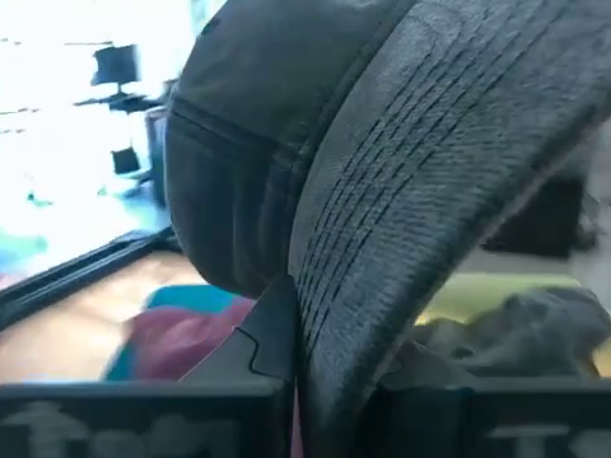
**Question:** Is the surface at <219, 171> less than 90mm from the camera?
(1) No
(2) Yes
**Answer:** 1

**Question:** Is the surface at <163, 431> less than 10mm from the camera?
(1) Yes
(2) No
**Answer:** 2

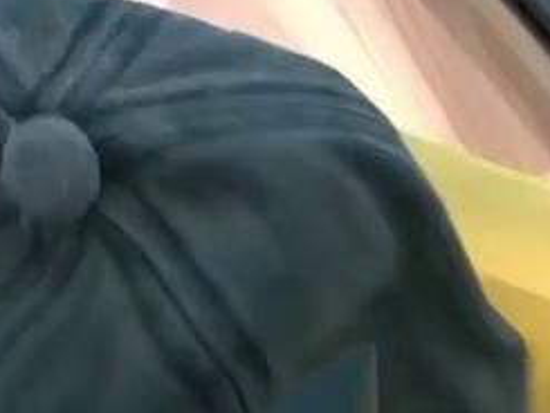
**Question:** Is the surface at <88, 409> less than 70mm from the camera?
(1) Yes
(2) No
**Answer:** 2

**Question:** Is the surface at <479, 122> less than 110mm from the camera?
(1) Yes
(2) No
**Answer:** 2

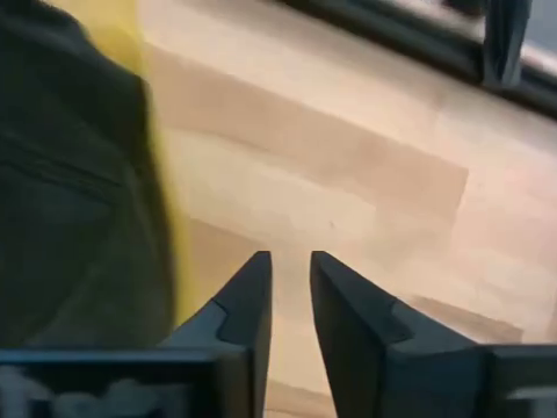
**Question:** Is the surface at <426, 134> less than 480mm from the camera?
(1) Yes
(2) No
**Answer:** 1

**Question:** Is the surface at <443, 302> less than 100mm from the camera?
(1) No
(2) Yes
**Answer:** 1

